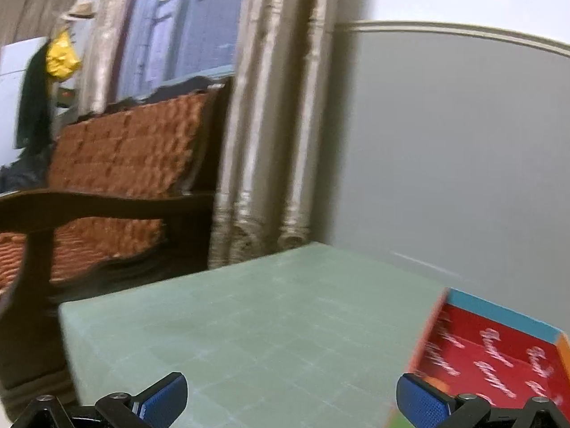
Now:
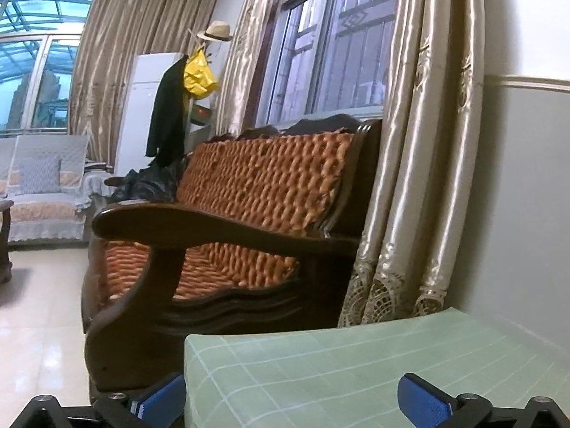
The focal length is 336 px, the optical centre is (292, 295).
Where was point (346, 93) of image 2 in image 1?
[206, 55]
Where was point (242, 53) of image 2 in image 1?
[104, 28]
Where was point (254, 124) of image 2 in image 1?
[116, 98]
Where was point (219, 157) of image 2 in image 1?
[84, 136]
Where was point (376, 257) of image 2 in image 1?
[233, 206]
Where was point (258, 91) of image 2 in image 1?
[120, 64]
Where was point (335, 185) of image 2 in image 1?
[191, 144]
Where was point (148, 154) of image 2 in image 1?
[17, 147]
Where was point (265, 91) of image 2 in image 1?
[128, 63]
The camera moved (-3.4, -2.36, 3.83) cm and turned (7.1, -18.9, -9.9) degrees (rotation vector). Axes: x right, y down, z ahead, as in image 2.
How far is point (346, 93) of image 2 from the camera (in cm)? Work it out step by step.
Same point in image 1: (206, 55)
Lens distortion: too large to triangulate
Estimated depth ≈ 121.8 cm
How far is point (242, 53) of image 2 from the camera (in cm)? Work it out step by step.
Same point in image 1: (104, 28)
Lens distortion: too large to triangulate
Estimated depth ≈ 151.5 cm
